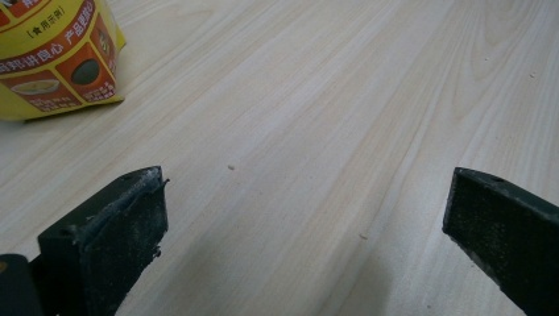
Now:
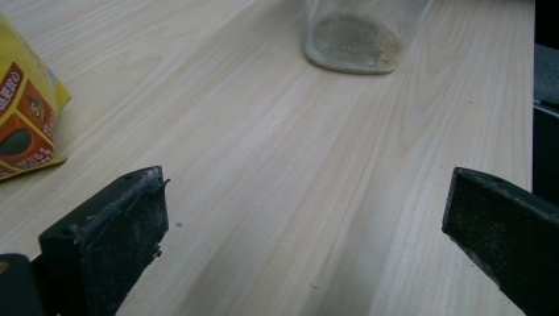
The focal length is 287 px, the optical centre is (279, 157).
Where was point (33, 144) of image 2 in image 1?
[100, 76]
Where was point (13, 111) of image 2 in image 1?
[87, 39]
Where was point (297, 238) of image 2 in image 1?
[347, 191]
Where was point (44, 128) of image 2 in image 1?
[109, 63]
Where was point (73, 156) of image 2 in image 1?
[129, 96]
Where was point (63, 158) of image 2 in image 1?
[121, 98]
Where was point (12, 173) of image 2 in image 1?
[78, 105]
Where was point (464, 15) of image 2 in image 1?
out of view
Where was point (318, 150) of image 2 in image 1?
[369, 111]
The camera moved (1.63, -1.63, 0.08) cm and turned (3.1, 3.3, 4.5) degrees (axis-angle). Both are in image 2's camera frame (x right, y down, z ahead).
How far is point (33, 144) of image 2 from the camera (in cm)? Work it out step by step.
Match in image 1: (100, 76)
Lens distortion: small
With the camera's turn undone = (100, 76) rotated by (-3.1, -3.3, -4.5) degrees = (73, 105)
Shift in x = 73 - 33 = 40 px
Pixels from centre = 73 - 279 = -206 px
Depth = (focal length × move right - pixels from centre × move ahead) / shift = (287 × 1.63 - (-206) × 0.08) / 40 = (467.81 - (-16.48)) / 40 = 484.29 / 40 = 12.1 cm
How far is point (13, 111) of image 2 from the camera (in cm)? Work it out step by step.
Match in image 1: (87, 39)
Lens distortion: small
With the camera's turn undone = (87, 39) rotated by (-3.1, -3.3, -4.5) degrees = (58, 69)
Shift in x = 58 - 13 = 45 px
Pixels from centre = 58 - 279 = -221 px
Depth = (focal length × move right - pixels from centre × move ahead) / shift = (287 × 1.63 - (-221) × 0.08) / 45 = (467.81 - (-17.68)) / 45 = 485.49 / 45 = 10.8 cm
